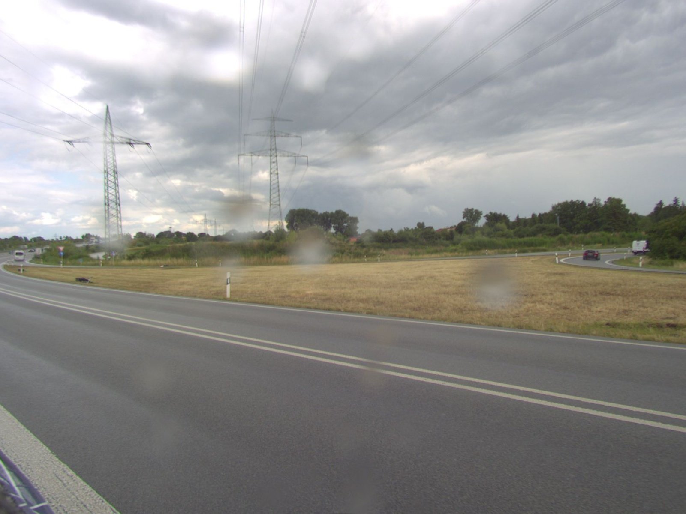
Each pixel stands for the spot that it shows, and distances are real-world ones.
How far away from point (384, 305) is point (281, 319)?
4.62 m

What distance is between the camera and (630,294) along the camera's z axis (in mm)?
14146

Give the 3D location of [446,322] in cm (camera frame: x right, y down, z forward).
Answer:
(237, 145, 977)

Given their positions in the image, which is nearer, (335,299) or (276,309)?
(276,309)

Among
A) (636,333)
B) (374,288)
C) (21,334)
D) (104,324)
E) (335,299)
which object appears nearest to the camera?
(636,333)

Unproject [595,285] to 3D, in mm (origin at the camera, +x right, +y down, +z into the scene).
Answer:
(10789, 1177, 18293)

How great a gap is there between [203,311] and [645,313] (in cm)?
1174

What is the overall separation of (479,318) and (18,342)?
9956 millimetres

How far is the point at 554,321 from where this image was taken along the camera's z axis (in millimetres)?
10249

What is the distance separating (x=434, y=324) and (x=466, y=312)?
2808 mm

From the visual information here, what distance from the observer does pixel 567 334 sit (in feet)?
27.1

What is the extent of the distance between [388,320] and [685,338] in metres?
5.64

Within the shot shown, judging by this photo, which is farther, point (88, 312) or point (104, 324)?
point (88, 312)

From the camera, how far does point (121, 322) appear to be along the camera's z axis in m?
10.7

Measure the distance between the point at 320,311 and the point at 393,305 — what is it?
2892 mm

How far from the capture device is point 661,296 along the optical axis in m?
13.4

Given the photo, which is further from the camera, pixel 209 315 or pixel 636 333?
pixel 209 315

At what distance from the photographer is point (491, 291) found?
16210 mm

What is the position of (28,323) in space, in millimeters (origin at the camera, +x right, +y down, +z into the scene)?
(-7922, 1628, 10800)

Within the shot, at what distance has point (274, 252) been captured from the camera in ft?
258

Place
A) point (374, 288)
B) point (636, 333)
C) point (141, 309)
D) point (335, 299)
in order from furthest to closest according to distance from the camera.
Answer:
point (374, 288) → point (335, 299) → point (141, 309) → point (636, 333)

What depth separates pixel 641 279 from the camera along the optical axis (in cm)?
2058

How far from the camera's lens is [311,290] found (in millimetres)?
20361
